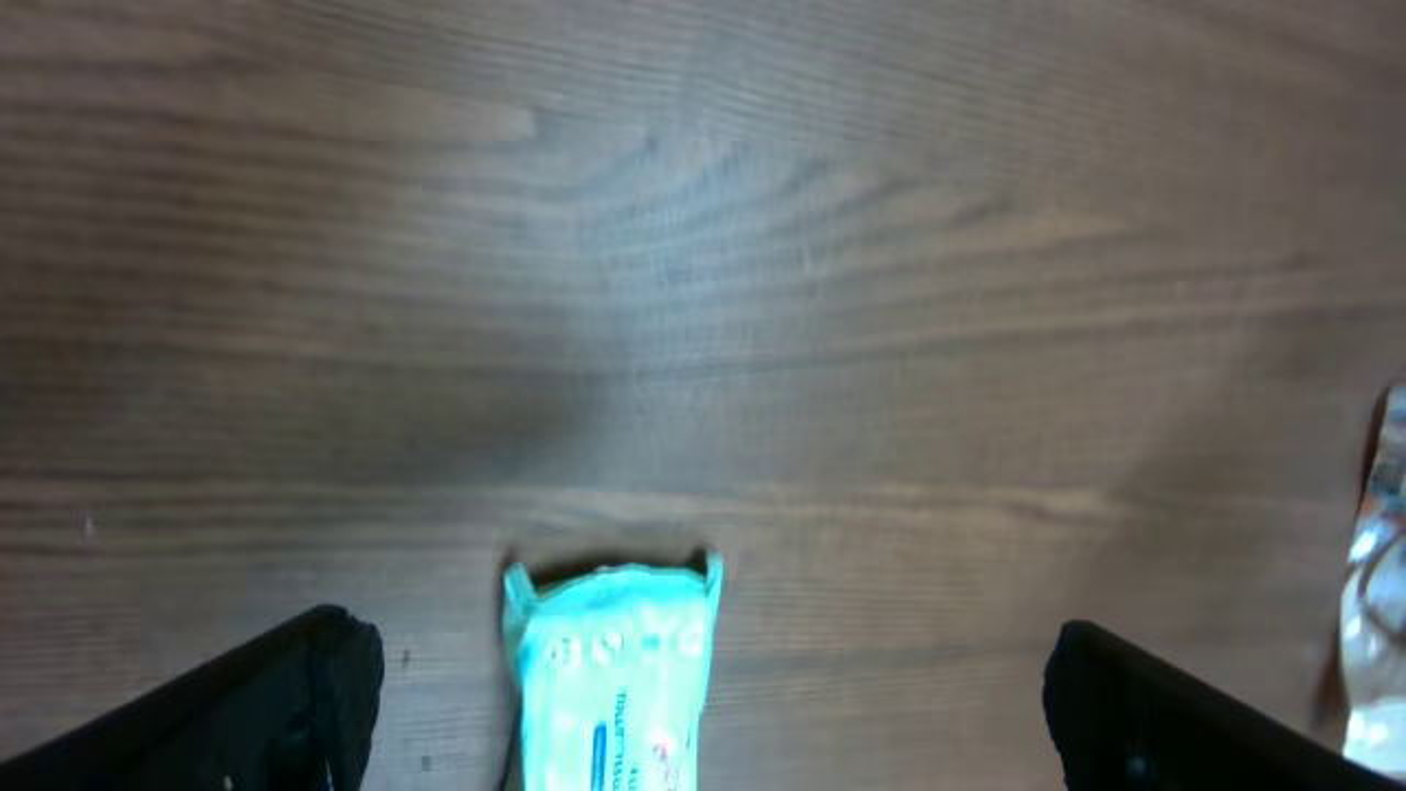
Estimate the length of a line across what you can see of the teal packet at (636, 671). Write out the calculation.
Physical size: about 7.0 cm
Opposite edges: (512, 671), (708, 671)
Apparent size = 708 - 512 = 196 px
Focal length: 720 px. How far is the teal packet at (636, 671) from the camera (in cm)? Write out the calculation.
Depth = focal length * physical size / apparent size = 720 * 7.0 / 196 = 25.7 cm
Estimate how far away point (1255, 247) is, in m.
0.328
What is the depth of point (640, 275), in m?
0.240
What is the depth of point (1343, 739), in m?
0.438
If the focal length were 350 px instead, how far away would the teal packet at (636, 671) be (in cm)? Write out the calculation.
Depth = focal length * physical size / apparent size = 350 * 7.0 / 196 = 12.5 cm
